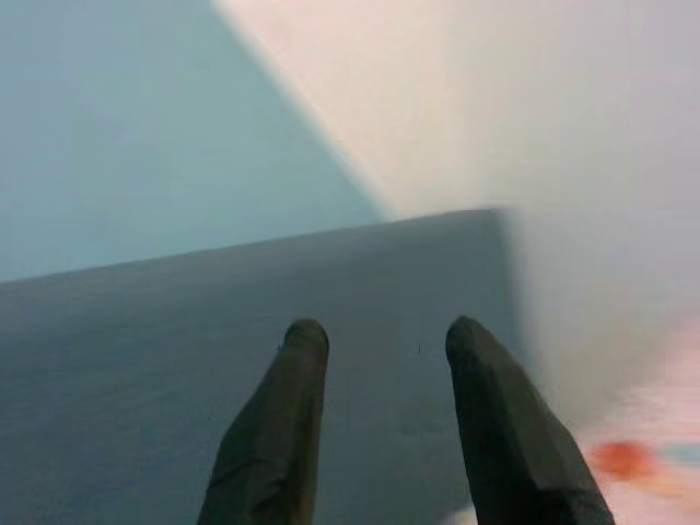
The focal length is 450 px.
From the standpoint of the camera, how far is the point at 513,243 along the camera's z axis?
0.887m

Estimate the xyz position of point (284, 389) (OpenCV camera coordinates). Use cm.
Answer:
(-1.2, 2.1, 7.6)

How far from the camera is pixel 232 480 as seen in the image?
0.064 metres

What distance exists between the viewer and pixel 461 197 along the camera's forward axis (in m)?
0.870

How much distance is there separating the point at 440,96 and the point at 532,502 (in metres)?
0.830

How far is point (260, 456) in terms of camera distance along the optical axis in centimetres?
6.6

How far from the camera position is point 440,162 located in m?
0.843

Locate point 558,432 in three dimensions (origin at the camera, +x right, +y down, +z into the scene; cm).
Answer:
(3.1, 2.6, 7.0)

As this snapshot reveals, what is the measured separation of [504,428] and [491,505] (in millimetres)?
12

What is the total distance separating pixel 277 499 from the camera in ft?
0.211

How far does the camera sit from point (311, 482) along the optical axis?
0.073 metres

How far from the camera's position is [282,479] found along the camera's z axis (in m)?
0.065

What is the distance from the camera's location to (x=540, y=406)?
0.244 feet

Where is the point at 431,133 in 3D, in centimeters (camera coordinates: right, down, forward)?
(13.4, -23.8, 82.6)
